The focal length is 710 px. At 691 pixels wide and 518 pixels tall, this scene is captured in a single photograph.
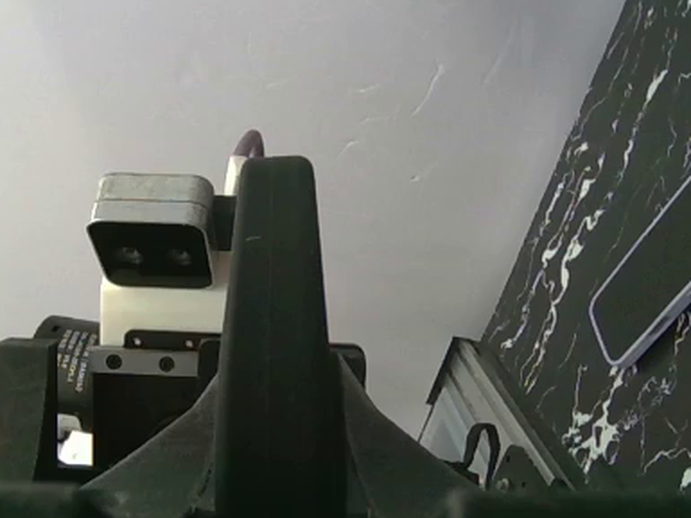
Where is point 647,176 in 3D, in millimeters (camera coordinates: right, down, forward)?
(247, -68, 597)

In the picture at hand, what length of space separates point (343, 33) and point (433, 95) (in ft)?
0.38

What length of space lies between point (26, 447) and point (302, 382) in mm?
39

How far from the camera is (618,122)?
661 mm

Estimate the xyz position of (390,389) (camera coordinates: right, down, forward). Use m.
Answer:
(0.055, 0.163, 0.878)

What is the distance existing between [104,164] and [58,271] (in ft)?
0.45

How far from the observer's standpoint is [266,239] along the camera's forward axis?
102mm

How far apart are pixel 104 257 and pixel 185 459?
0.18m

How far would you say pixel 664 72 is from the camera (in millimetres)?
612

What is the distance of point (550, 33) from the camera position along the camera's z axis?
75.6 centimetres

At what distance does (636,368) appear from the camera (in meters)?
0.54

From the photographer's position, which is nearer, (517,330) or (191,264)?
(191,264)

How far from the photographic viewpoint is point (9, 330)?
789 mm

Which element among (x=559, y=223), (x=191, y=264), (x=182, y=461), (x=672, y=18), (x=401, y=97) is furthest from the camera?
(x=401, y=97)

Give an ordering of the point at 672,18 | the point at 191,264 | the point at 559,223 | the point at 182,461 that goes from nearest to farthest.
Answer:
the point at 182,461, the point at 191,264, the point at 672,18, the point at 559,223

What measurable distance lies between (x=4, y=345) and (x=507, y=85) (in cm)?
64.3

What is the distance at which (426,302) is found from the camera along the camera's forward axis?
0.84 m

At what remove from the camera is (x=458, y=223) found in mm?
814

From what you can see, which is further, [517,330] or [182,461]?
[517,330]

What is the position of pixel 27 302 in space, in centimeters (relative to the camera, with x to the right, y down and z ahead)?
(-36.5, 4.9, 78.2)

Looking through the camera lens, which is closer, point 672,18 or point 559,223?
point 672,18

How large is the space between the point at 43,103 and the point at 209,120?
0.17 metres

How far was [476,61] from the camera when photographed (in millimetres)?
757
